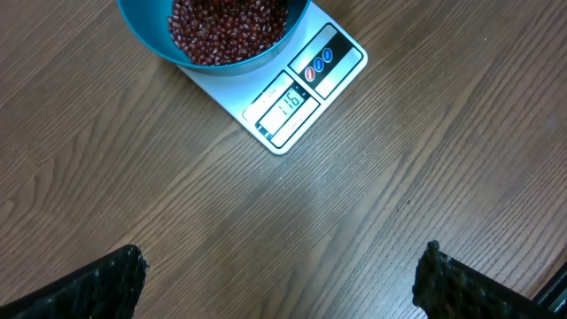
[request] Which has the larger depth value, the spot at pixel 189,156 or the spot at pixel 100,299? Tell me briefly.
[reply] The spot at pixel 189,156 sits farther back.
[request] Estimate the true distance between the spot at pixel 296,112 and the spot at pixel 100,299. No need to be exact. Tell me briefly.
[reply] It's about 10 inches.
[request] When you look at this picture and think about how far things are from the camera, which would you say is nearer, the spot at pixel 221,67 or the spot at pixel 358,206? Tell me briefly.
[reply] The spot at pixel 221,67 is in front.
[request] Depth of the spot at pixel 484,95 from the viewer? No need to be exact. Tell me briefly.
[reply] About 13 inches.
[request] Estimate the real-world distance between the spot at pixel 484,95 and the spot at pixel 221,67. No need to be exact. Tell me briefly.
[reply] It's about 12 inches.
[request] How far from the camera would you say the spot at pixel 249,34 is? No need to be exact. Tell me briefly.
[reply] I'd say 11 inches.
